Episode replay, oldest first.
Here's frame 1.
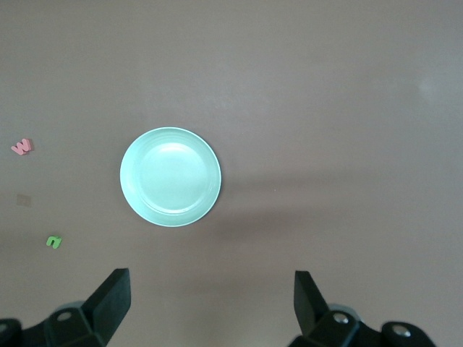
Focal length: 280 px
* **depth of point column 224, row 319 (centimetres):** 61
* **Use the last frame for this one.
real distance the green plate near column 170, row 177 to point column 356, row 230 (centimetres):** 40
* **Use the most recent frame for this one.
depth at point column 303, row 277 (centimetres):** 14
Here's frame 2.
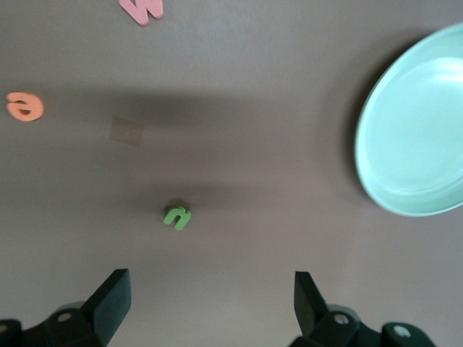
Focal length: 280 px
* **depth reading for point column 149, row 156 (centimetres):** 29
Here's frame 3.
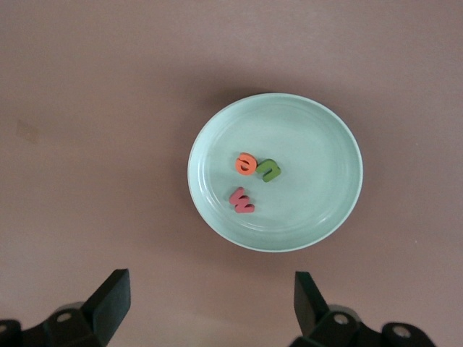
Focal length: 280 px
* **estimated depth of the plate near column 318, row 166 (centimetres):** 33
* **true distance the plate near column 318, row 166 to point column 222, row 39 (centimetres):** 18
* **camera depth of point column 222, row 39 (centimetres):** 29
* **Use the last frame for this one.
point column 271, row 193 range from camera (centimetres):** 35
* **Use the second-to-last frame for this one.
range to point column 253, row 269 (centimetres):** 36
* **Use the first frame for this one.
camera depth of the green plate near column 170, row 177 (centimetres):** 57
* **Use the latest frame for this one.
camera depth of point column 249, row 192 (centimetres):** 35
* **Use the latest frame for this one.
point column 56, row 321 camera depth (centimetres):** 10
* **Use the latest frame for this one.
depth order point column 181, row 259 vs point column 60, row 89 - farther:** point column 181, row 259
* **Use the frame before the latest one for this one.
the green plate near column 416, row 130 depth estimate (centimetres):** 30
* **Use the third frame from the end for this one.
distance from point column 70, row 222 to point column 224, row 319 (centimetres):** 39
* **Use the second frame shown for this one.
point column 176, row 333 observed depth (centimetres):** 38
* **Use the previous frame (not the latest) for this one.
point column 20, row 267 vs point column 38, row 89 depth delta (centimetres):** 6
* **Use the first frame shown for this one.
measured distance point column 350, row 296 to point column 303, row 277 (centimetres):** 55
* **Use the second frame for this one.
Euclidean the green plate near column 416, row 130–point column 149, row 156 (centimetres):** 29
